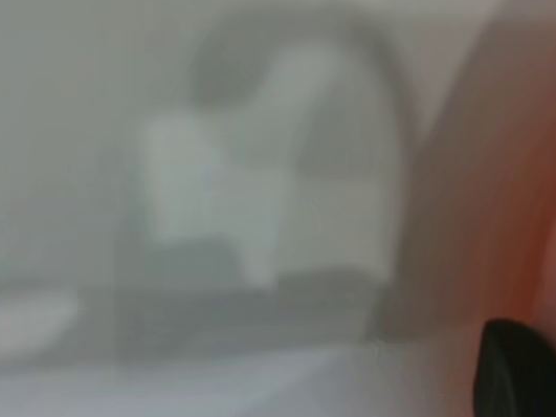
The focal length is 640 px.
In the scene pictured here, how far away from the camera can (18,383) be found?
0.11m

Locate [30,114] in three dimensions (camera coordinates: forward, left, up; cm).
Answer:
(10.3, 3.9, 1.5)

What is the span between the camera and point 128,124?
0.11 metres

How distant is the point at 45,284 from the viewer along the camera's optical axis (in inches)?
4.21

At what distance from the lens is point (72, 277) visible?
109mm

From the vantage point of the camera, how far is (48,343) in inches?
4.27

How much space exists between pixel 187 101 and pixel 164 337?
4.3 centimetres

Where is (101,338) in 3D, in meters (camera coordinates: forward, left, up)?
(0.112, 0.031, -0.023)

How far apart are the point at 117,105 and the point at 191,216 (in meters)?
0.02

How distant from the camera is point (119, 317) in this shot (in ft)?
0.37

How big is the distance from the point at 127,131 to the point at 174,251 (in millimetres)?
23

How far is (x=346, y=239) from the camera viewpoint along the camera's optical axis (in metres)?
0.13

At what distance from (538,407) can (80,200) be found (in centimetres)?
7.8

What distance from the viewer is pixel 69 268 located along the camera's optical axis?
108mm

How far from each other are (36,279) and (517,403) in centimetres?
7.8

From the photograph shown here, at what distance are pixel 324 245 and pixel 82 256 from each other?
47 mm

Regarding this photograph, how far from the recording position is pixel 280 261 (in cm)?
12.7

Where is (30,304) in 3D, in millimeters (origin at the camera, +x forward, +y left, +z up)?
(106, 41, -16)
